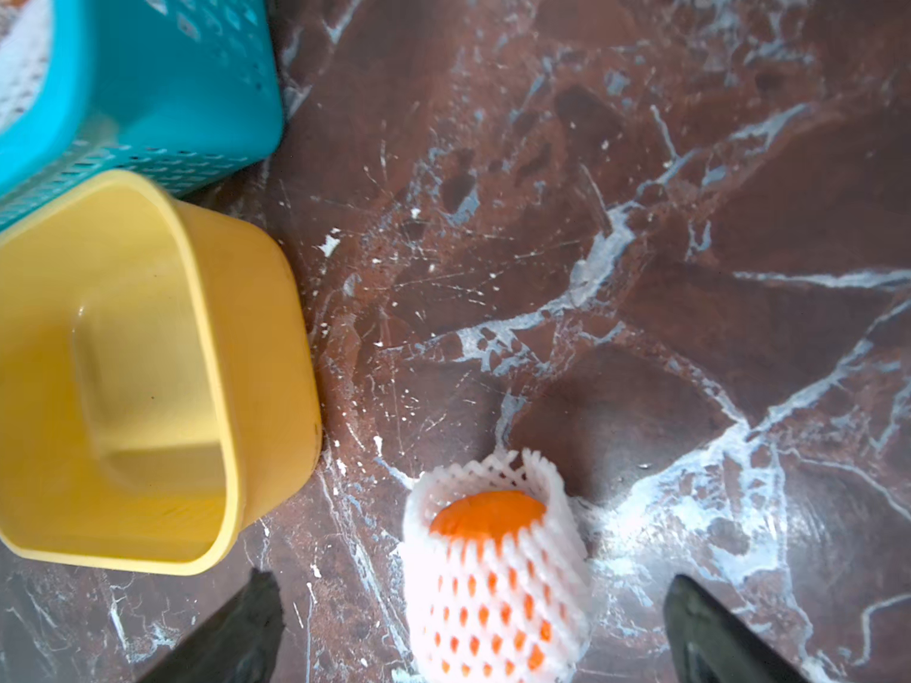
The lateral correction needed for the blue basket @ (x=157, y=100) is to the left.
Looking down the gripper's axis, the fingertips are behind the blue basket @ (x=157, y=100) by 4.0 in.
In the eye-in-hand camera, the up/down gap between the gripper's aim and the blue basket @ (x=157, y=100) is 4.0 in up.
